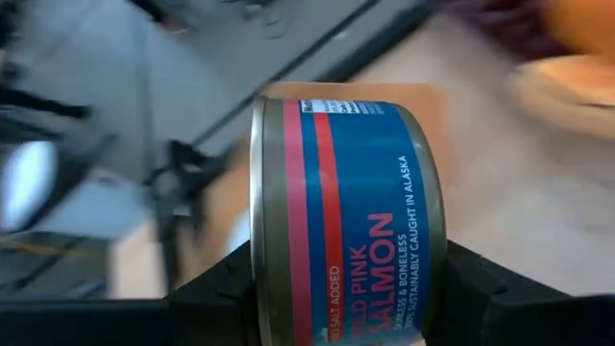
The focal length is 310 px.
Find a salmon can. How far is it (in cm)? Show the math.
Position in the image: (346, 221)
Endpoints: (251, 218), (443, 218)
Size in pixels = 443 − 251 = 192 px
Real size ≈ 4.4 cm
Distance from the camera = focal length × real size ÷ size in pixels = 310 × 4.4 ÷ 192 = 7.1 cm
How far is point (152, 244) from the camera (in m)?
0.43
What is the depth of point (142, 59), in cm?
238.1
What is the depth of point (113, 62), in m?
2.54
